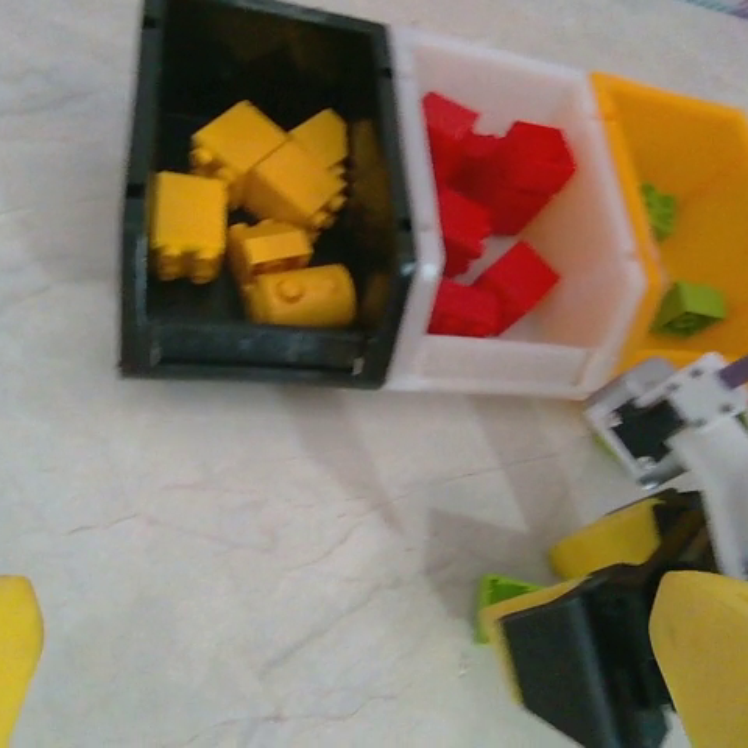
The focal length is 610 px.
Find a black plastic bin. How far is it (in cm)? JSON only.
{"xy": [295, 61], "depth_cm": 31.6}
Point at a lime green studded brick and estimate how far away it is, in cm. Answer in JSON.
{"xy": [694, 307], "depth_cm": 36.4}
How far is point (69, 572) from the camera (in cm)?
24.9
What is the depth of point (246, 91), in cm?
33.1
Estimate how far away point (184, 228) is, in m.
0.283
